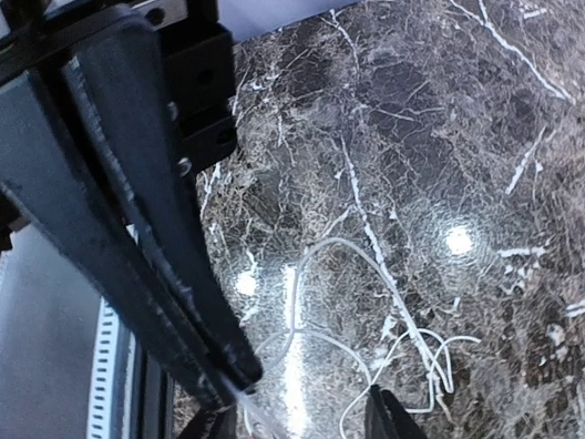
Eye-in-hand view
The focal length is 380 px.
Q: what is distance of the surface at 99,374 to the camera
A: 0.364 m
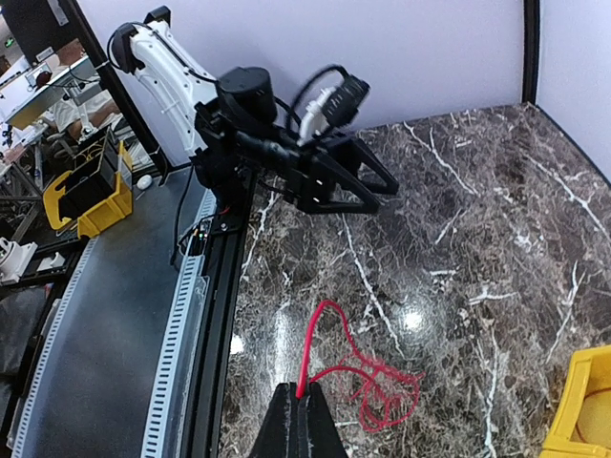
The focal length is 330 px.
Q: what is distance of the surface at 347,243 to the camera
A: 0.517 m
